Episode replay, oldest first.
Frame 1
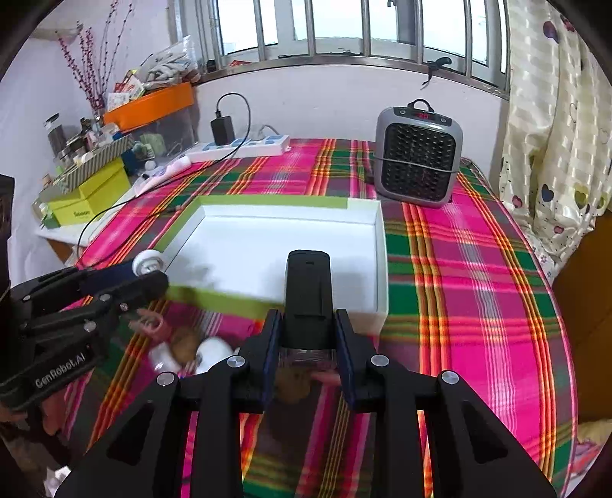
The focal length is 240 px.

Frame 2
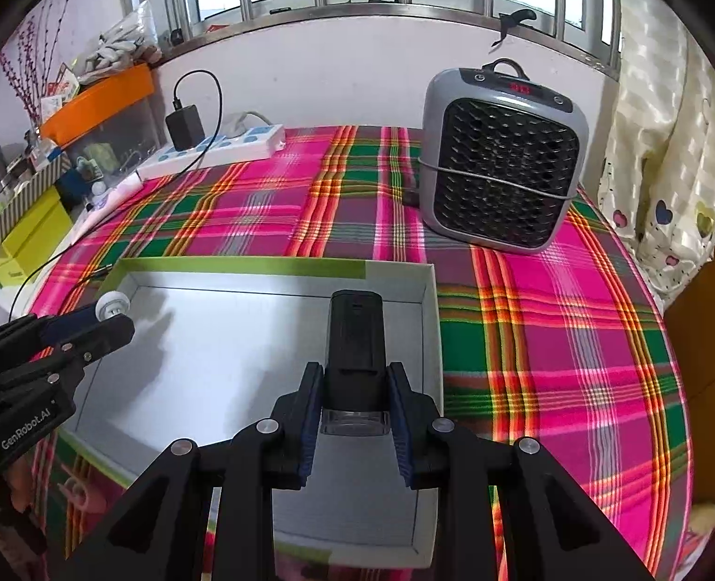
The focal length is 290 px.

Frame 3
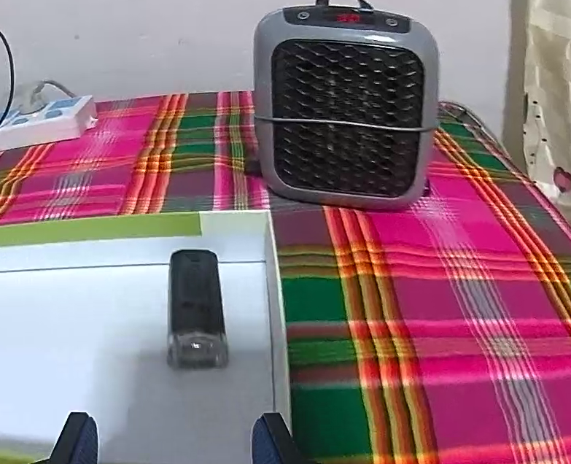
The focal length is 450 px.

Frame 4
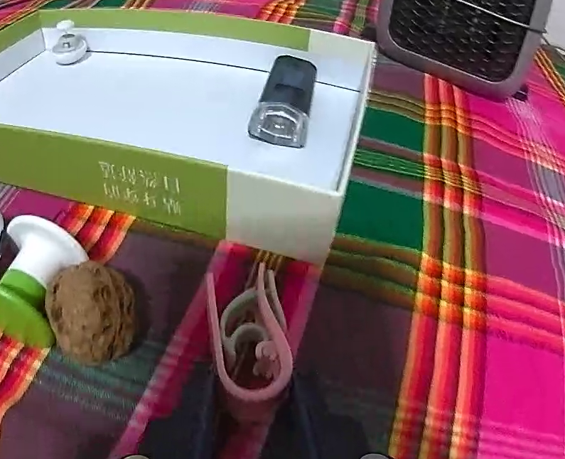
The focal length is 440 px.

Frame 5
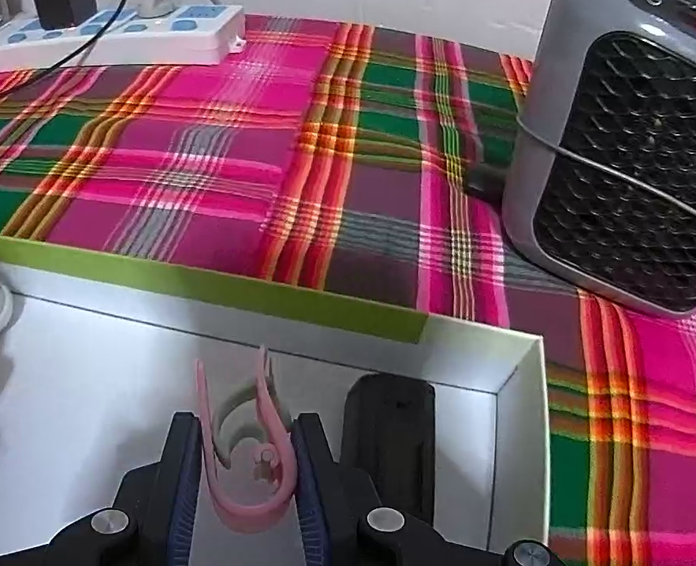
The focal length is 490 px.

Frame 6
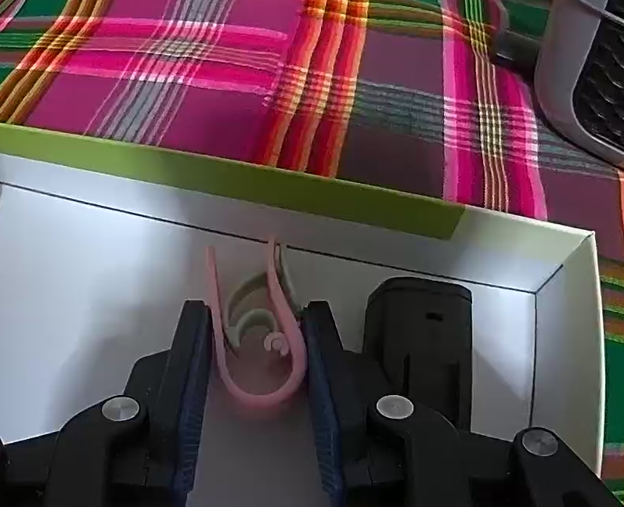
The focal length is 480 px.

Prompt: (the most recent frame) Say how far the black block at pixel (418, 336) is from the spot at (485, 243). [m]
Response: They're about 0.031 meters apart.

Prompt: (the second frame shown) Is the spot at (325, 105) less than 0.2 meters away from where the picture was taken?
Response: No

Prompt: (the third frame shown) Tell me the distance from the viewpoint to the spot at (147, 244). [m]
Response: It's 0.241 meters away.

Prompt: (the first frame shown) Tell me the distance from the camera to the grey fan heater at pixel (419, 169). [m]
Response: Close to 0.261 meters.

